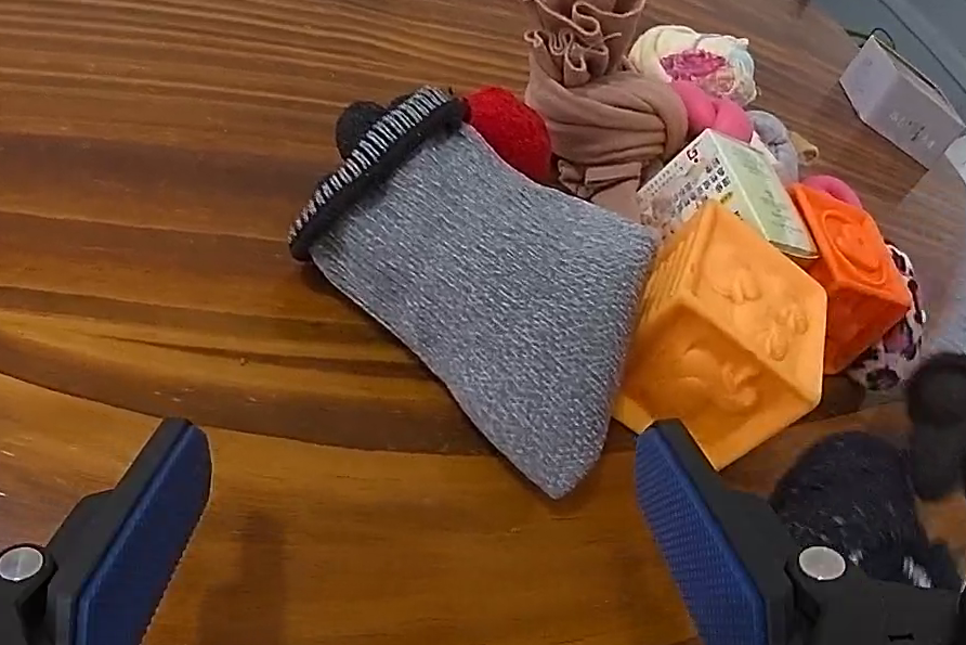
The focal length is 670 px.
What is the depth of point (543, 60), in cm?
24.3
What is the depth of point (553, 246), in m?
0.17
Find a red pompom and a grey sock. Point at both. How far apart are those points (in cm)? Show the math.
Red pompom: at (516, 129), depth: about 22.2 cm
Grey sock: at (509, 281), depth: about 16.5 cm
Difference in the image plane: about 4.9 cm
Depth difference = 22.2 - 16.5 = 5.7 cm
Total distance = sqrt(difference in the image plane^2 + depth difference^2) = sqrt(4.9^2 + 5.7^2) = 7.5 cm
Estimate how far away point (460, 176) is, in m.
0.18
